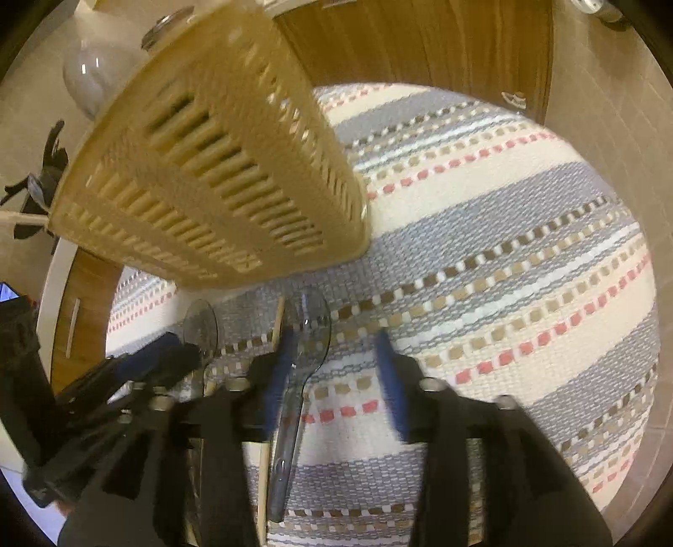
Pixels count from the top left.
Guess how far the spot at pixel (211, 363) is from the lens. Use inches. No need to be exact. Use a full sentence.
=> The spot at pixel (211, 363) appears at a camera distance of 7 inches.
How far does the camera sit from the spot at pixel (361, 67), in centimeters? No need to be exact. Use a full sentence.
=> In camera coordinates, the spot at pixel (361, 67) has a depth of 84 centimeters.
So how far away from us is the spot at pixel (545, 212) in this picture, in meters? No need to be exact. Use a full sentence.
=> Looking through the camera, the spot at pixel (545, 212) is about 0.12 meters away.
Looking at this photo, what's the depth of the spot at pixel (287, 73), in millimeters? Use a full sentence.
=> The z-distance from the camera to the spot at pixel (287, 73) is 77 millimeters.
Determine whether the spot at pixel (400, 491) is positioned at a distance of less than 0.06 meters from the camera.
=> Nope
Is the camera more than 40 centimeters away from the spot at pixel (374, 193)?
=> Nope
